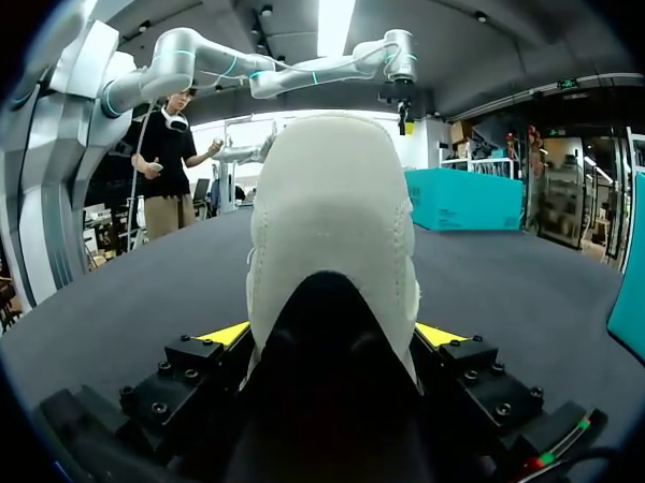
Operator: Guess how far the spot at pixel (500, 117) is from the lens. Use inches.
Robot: 88.8 inches
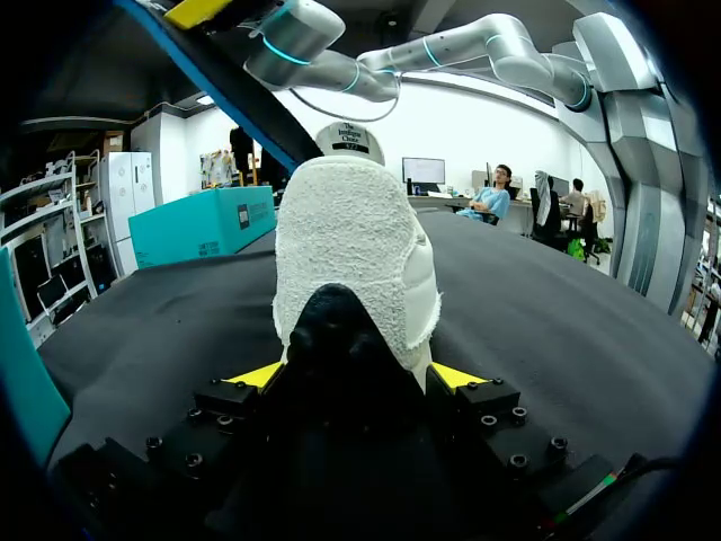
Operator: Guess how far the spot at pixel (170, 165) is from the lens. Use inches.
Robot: 93.3 inches
